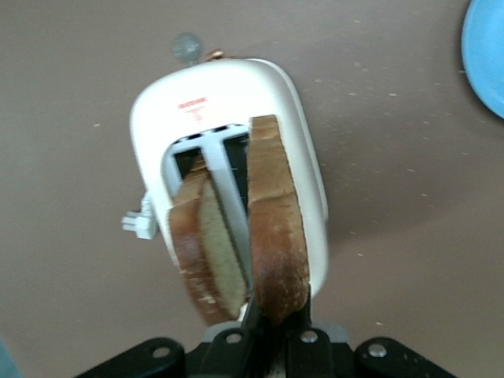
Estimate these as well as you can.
A grasp on the slice at (280,270) requires a jaw opening of about 1.7 cm.
The camera sees the slice at (280,270) at a depth of 12.8 cm.
